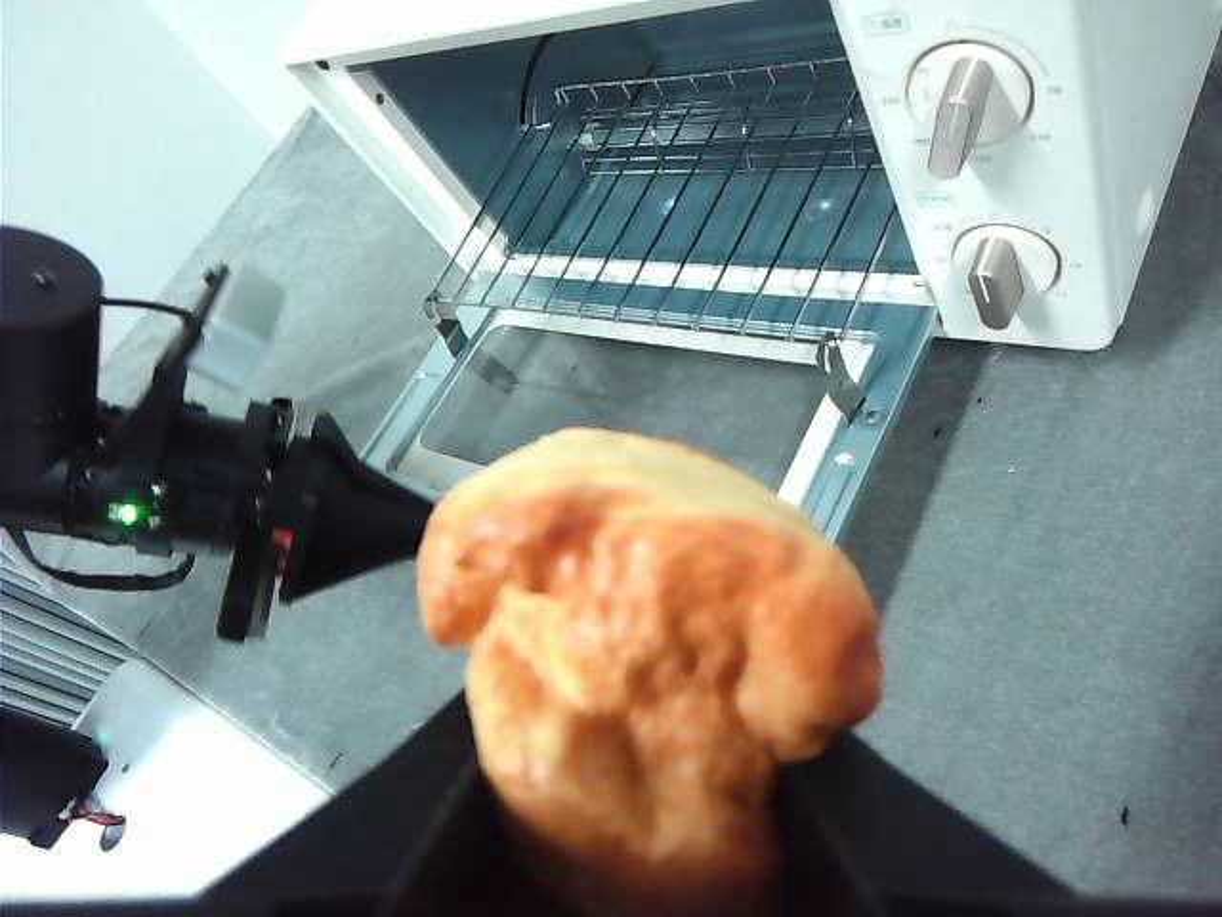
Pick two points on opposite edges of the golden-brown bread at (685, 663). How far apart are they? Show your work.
Actual span ~ 4.1 cm
Edges: (475, 748), (867, 590)
Apparent span = sqrt((867 - 475)**2 + (748 - 590)**2) = 423 px
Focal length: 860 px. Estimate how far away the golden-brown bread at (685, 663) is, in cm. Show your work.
Distance = focal length * actual span / apparent span = 860 * 4.1 / 423 = 8.3 cm
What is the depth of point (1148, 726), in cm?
28.5
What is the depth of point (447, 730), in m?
0.09
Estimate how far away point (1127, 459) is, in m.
0.34
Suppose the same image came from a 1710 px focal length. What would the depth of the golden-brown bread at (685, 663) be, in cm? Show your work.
Distance = focal length * actual span / apparent span = 1710 * 4.1 / 423 = 16.6 cm
